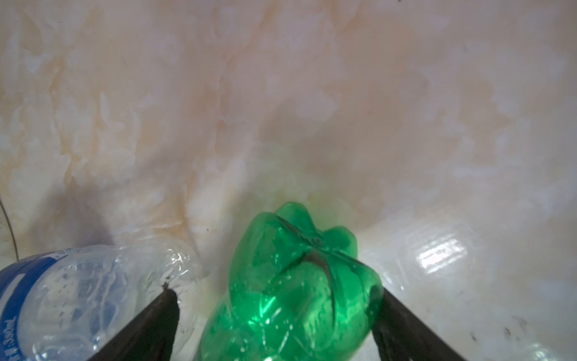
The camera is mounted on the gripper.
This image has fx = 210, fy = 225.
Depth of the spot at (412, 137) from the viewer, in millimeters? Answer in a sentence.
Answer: The spot at (412, 137) sits 110 mm from the camera.
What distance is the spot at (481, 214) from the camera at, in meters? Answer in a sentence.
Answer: The spot at (481, 214) appears at a camera distance of 0.113 m.
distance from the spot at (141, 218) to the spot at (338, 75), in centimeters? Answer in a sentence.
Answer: The real-world distance between the spot at (141, 218) and the spot at (338, 75) is approximately 15.4 cm.
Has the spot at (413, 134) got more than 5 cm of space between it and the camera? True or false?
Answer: True.
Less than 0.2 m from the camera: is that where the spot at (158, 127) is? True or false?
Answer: True.
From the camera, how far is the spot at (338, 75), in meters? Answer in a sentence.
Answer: The camera is separated from the spot at (338, 75) by 0.110 m.
